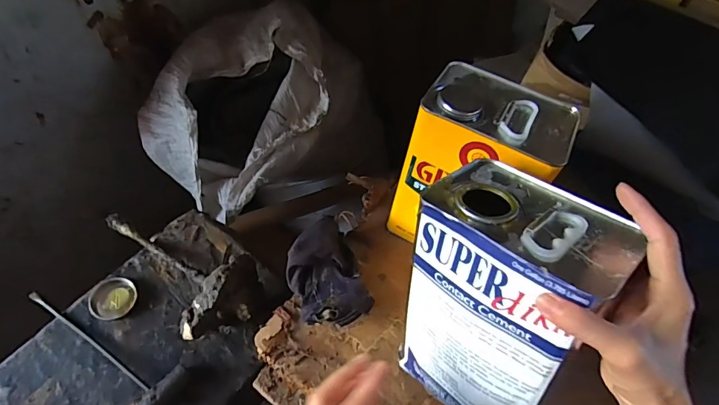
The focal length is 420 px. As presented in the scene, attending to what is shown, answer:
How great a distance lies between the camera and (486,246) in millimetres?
304

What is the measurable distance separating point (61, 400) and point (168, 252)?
20.8cm

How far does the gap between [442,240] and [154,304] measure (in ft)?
1.391

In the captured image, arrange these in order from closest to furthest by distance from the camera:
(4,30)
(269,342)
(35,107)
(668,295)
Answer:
(668,295), (269,342), (4,30), (35,107)

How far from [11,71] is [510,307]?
784 mm

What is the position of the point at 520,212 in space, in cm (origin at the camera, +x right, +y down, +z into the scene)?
(13.4, 0.8, 34.7)

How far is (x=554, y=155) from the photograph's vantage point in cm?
41.4

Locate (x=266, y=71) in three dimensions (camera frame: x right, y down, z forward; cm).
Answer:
(-18.2, -25.4, 81.0)

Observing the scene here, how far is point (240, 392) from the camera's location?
21.02 inches

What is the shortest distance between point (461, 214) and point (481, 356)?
0.120m

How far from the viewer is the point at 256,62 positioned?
0.785 meters

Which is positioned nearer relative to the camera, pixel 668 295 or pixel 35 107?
pixel 668 295

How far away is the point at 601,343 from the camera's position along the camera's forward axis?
0.257 metres

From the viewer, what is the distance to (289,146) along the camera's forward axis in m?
0.786

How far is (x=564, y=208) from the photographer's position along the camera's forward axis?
344mm

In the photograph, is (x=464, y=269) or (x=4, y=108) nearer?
(x=464, y=269)

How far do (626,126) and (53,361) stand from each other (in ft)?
2.757

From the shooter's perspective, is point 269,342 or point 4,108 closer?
point 269,342

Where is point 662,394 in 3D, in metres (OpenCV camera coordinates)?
(0.190, 0.120, 0.260)

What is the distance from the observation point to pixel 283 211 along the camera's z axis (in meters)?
1.097

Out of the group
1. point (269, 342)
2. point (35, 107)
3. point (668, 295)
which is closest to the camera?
point (668, 295)

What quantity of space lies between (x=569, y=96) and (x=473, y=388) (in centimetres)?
48.9

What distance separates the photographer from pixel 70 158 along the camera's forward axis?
78.7 cm
